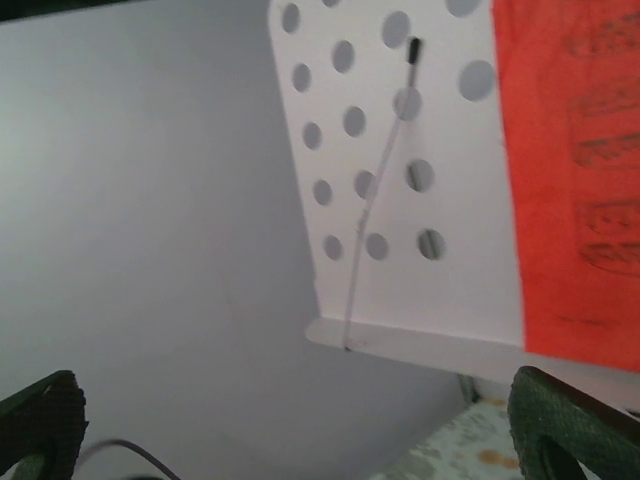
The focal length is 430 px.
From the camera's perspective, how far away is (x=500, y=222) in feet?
0.809

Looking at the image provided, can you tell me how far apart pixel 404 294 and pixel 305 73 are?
0.175 meters

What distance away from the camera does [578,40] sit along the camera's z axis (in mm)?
179

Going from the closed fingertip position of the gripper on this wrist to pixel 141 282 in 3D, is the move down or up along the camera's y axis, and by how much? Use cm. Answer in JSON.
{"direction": "down", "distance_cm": 3.5}

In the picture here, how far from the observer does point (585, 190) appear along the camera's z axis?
188 mm

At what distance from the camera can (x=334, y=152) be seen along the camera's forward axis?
312 mm

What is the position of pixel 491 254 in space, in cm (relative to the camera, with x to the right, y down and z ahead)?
(9.8, 0.8, 25.3)

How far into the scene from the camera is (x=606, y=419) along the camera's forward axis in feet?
0.233

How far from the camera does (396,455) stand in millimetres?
870

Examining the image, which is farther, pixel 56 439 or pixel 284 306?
pixel 284 306

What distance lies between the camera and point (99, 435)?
65.7 cm

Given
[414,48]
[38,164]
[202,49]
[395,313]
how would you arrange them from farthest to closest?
[202,49]
[38,164]
[395,313]
[414,48]

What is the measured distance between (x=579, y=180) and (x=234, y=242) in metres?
0.624

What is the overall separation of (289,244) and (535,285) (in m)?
0.601

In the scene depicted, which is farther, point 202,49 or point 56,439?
point 202,49

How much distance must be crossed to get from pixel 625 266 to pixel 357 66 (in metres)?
0.189

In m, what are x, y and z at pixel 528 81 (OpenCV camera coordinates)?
(0.097, -0.074, 0.207)

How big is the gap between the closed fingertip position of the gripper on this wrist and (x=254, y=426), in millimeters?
753

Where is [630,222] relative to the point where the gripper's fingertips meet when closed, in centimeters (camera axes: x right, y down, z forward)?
(12.3, -4.1, 7.6)

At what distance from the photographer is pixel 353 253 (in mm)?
321

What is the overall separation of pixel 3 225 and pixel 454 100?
0.649 meters

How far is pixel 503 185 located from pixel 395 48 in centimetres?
10.4

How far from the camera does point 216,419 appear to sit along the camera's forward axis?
742mm

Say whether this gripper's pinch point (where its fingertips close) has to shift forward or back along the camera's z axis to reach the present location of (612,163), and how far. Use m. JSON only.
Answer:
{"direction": "forward", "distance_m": 0.079}

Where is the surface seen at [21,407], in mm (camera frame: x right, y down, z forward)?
(-53, 30, 72)

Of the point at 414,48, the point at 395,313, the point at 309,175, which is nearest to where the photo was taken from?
the point at 414,48

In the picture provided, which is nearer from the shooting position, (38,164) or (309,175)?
(309,175)
